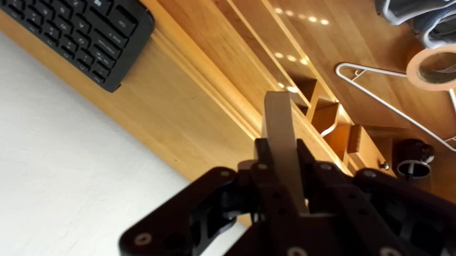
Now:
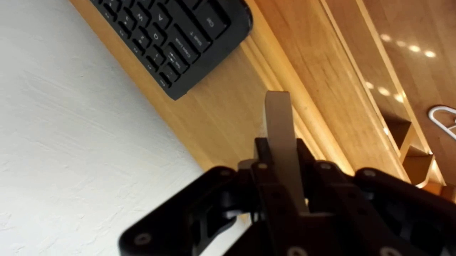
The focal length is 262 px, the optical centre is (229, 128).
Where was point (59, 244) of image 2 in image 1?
[32, 243]
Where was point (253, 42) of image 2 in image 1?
[162, 34]
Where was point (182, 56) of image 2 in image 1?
[107, 53]
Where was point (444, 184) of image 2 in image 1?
[353, 123]
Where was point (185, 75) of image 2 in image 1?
[114, 69]
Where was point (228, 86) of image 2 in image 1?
[153, 72]
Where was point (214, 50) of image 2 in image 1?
[132, 44]
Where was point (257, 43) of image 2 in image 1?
[165, 35]
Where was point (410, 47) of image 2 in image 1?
[309, 18]
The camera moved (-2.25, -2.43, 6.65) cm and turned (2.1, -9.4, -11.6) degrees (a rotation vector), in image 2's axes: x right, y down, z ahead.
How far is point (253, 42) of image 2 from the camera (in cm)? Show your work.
In image 1: (162, 34)
Lens distortion: small
With the camera's turn undone = (162, 34) rotated by (-2.1, 9.4, 11.6) degrees = (225, 40)
Disparity in x = 225 - 253 = -28 px
Pixels from centre = 225 - 229 = -4 px
Depth = (focal length × move right - pixels from centre × move ahead) / disparity = (262 × (-2.25) - (-4) × 6.65) / (-28) = (-589.5 - (-26.6)) / (-28) = -562.9 / (-28) = 20.1 cm
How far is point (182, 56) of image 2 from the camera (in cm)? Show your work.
In image 1: (107, 53)
Lens distortion: small
With the camera's turn undone = (107, 53) rotated by (-2.1, 9.4, 11.6) degrees = (172, 50)
Disparity in x = 172 - 182 = -10 px
Pixels from centre = 172 - 229 = -57 px
Depth = (focal length × move right - pixels from centre × move ahead) / disparity = (262 × (-2.25) - (-57) × 6.65) / (-10) = (-589.5 - (-379.05)) / (-10) = -210.45 / (-10) = 21.0 cm
